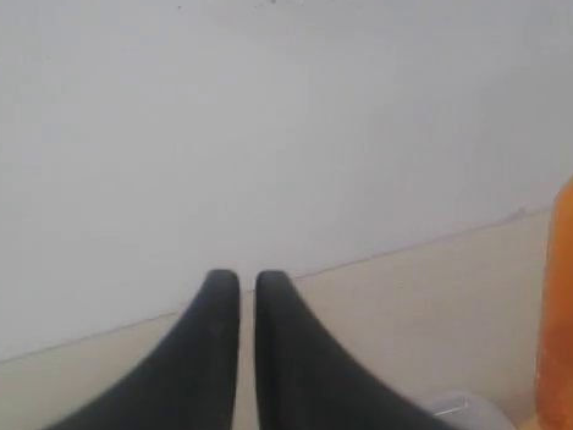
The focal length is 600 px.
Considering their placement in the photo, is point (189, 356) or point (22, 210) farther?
point (22, 210)

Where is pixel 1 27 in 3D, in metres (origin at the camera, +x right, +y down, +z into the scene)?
(-0.204, -0.134, 0.416)

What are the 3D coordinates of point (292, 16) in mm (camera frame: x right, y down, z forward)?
(5, -158, 470)

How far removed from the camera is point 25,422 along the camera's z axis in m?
0.53

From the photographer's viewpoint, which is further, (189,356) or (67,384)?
(67,384)

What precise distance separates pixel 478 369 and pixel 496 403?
0.110ft

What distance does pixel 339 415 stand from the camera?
7.3cm

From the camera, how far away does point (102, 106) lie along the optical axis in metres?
0.47

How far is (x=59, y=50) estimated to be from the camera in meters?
0.43

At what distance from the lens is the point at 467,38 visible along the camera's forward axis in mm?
524

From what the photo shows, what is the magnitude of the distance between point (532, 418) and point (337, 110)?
28.0cm

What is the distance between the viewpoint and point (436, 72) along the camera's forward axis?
534mm

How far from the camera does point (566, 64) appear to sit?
1.860 feet

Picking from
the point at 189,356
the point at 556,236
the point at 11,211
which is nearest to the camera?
the point at 189,356

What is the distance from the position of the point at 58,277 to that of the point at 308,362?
0.50 m

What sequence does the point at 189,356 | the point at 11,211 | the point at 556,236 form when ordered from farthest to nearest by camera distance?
the point at 11,211, the point at 556,236, the point at 189,356

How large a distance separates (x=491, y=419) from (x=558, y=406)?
5.9 cm

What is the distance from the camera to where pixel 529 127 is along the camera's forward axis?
59.5 cm

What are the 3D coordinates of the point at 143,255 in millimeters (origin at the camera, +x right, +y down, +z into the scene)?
(-131, 37, 548)

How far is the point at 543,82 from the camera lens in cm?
57.1

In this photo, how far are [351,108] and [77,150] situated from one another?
23.6 cm

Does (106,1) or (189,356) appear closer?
(189,356)

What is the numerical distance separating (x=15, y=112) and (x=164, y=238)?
0.17 metres
